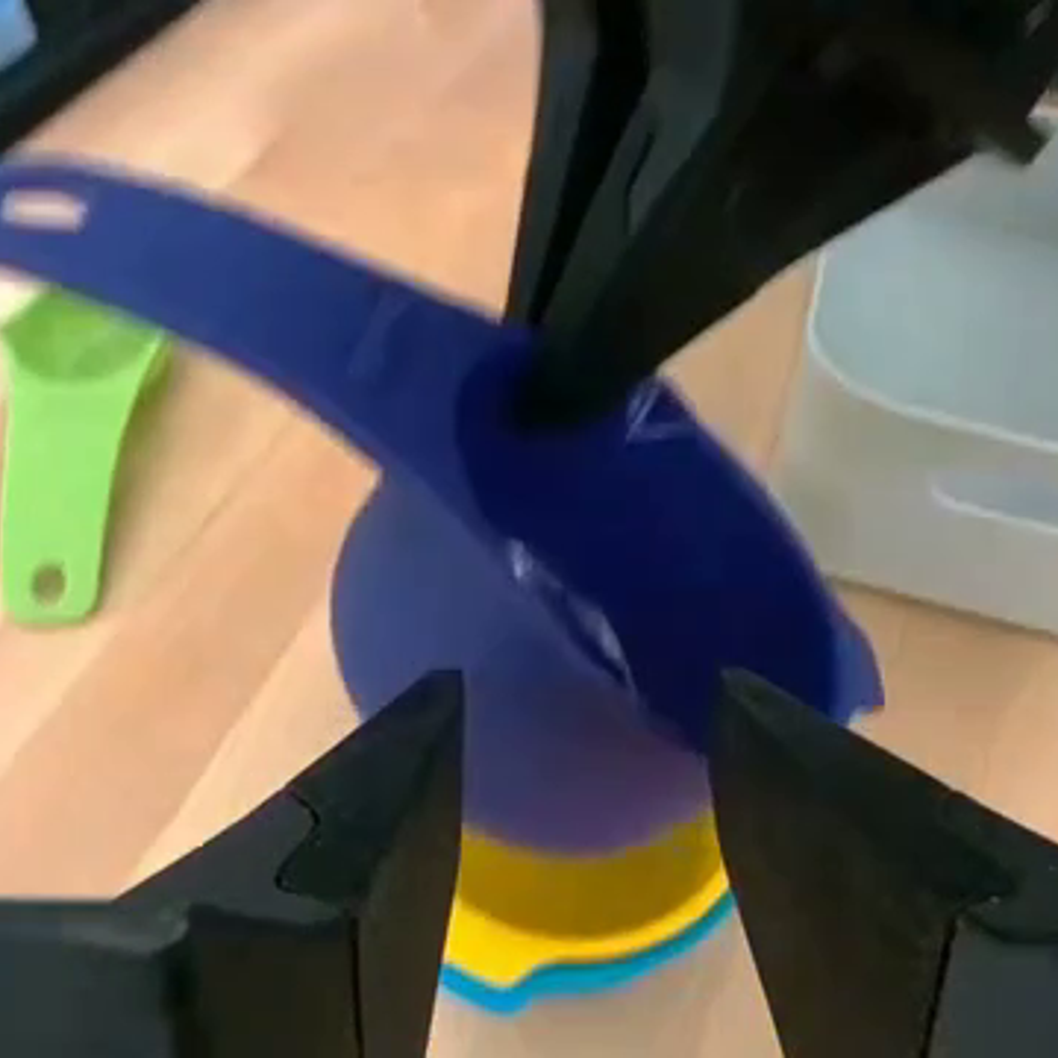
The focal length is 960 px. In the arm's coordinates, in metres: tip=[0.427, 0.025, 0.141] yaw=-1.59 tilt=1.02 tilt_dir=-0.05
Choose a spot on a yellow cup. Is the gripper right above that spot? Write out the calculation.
Yellow cup: pixel (562, 883)
Going straight down, the gripper lands at: (556, 813)
Gap right in the image ~ 0.006 m
Gap up in the image ~ 0.007 m (as if seen from straight overhead; perspective puts the point's pixel below the landing spot)
Image right, in the arm's axes = (cos(yaw), sin(yaw)) = (cos(-1.59), sin(-1.59)) = (-0.019, -1.000)
Image up, in the arm's axes = (-sin(yaw), cos(yaw)) = (1.000, -0.019)
Move = gap right * image right + gap up * image up = 0.006 * (-0.019, -1.000) + 0.007 * (1.000, -0.019) = (0.007, -0.006) m
Goal = tip + move = (0.427, 0.025) + (0.007, -0.006) = (0.434, 0.019) m
Distance to move = sqrt(0.007**2 + (-0.006)**2) = 0.009 m
Lined up (within 0.02 m)? 0.009 < 0.02, so yes
